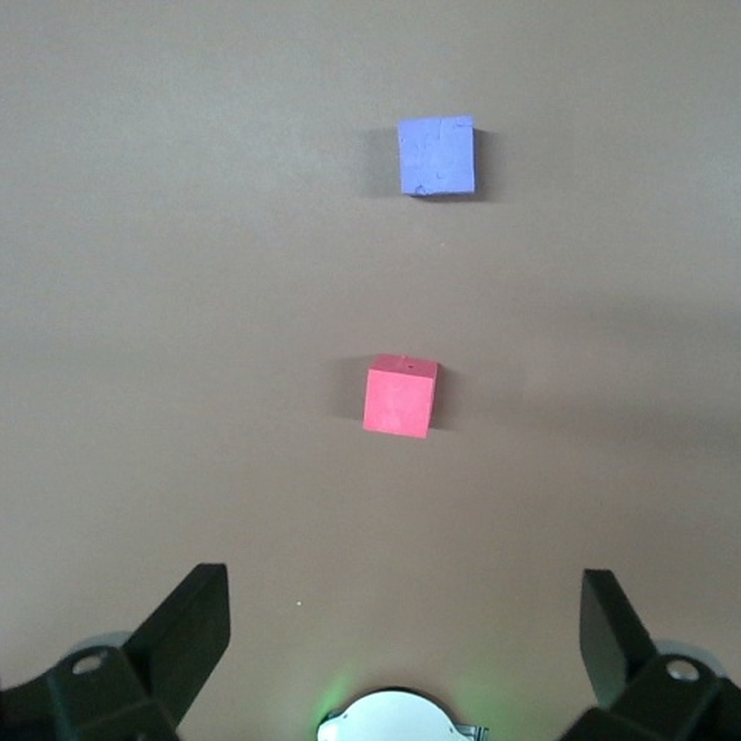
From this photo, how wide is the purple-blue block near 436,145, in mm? 60
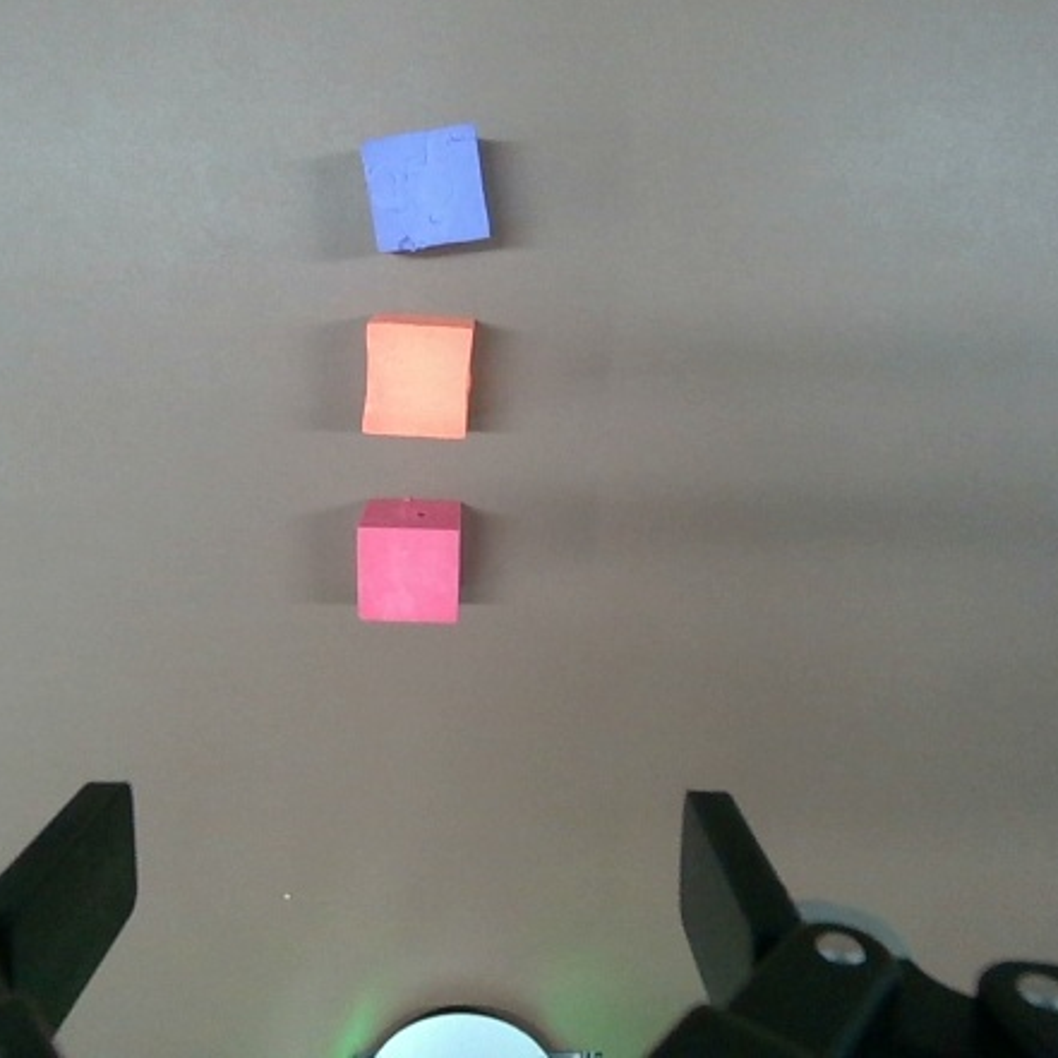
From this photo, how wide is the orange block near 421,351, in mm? 56
